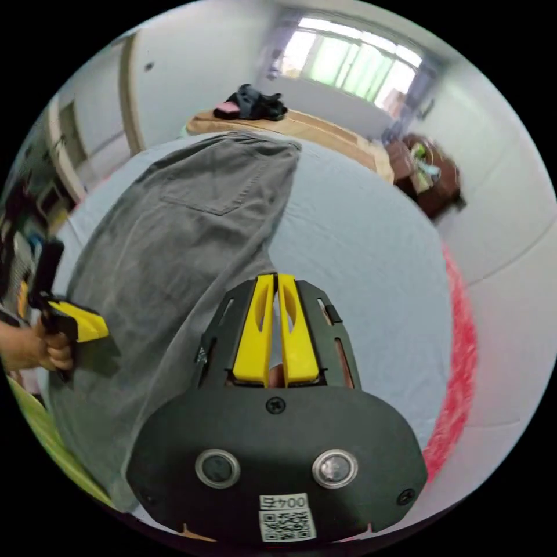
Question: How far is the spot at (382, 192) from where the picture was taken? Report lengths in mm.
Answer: 499 millimetres.

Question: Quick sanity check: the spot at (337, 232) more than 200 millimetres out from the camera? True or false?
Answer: True.

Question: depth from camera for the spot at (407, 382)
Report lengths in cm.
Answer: 26.2 centimetres.

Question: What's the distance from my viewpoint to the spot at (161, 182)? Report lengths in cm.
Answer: 33.5 centimetres.

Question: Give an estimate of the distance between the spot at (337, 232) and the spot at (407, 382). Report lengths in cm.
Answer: 39.8 centimetres.

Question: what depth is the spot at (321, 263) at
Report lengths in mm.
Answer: 327 millimetres.

